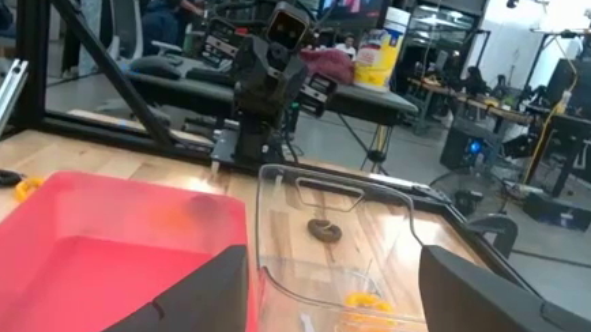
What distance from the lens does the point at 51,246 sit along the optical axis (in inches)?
16.29

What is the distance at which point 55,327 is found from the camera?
32.1 cm

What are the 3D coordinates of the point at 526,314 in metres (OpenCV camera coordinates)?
(0.037, 0.024, 0.068)

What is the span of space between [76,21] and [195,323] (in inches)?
28.70

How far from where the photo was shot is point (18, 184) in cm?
51.1

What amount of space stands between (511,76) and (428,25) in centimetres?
110.8

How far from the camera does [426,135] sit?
524.3cm

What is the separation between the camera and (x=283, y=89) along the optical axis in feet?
1.80

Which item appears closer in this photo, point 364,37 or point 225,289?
point 225,289

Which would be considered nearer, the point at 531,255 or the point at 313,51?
the point at 313,51

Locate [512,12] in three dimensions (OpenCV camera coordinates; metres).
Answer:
(2.413, -1.697, 4.932)

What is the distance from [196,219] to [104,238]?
9.6 cm

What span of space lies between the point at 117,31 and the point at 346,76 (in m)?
3.10

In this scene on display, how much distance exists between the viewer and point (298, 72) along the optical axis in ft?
1.85

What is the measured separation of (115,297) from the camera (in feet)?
1.21

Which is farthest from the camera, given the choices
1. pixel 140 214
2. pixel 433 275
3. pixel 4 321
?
pixel 140 214

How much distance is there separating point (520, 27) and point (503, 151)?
1.61 metres

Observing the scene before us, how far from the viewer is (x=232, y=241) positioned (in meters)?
0.45

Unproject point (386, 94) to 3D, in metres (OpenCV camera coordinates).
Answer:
(0.237, -0.186, 1.162)

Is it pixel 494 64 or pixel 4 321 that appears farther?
pixel 494 64

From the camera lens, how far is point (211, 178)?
69.1 cm

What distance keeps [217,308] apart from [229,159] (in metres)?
0.67

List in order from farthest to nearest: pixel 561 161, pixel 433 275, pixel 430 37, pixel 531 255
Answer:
pixel 430 37 → pixel 561 161 → pixel 531 255 → pixel 433 275
